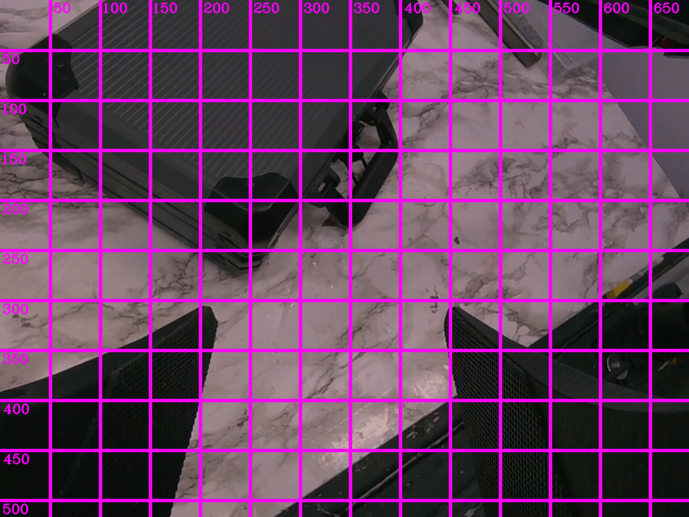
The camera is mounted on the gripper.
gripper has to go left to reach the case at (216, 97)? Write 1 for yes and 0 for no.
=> 1
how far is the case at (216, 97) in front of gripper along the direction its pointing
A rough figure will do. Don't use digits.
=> eight inches
